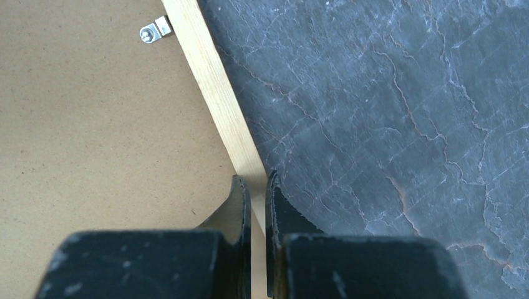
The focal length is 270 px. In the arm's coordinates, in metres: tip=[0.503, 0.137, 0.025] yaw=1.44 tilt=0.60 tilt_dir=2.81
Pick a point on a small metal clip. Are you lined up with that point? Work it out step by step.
Small metal clip: pixel (158, 29)
Spot straight below the gripper: (257, 172)
Error right in the picture ≈ -0.048 m
Error up in the picture ≈ 0.077 m
Picture right, in the arm's axes = (cos(yaw), sin(yaw)) = (cos(1.44), sin(1.44)) = (0.130, 0.991)
Picture up, in the arm's axes = (-sin(yaw), cos(yaw)) = (-0.991, 0.130)
Move = error right · picture right + error up · picture up = -0.048 · (0.130, 0.991) + 0.077 · (-0.991, 0.130) = (-0.083, -0.038) m
Target = tip + move = (0.503, 0.137) + (-0.083, -0.038) = (0.420, 0.099) m
Length of the move = √((-0.083)² + (-0.038)²) = 0.091 m
Lined up (within 0.02 m)? 0.091 ≥ 0.02, so no
